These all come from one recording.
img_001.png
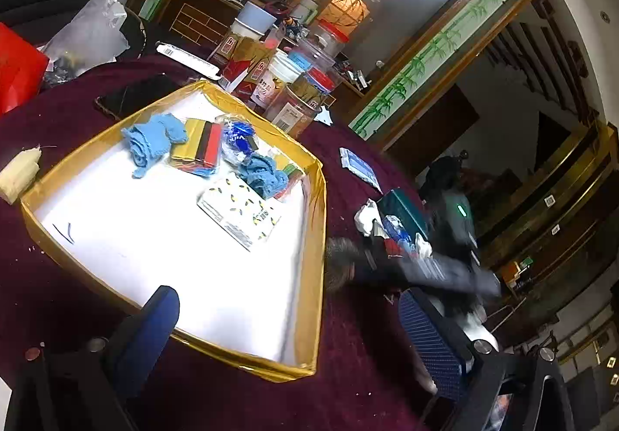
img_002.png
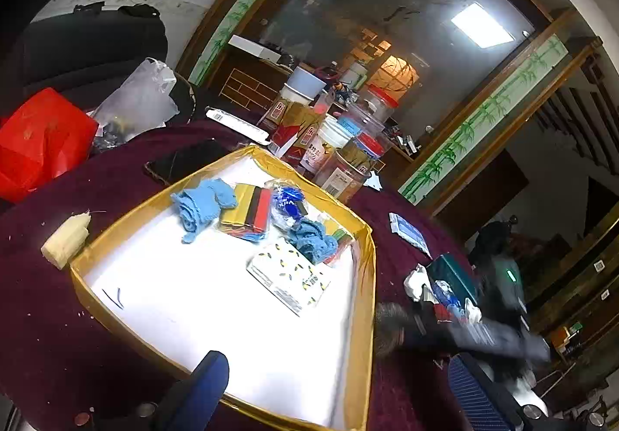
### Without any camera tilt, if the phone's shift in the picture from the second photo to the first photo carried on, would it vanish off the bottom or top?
Top.

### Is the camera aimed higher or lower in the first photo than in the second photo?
Lower.

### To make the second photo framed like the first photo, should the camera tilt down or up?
Down.

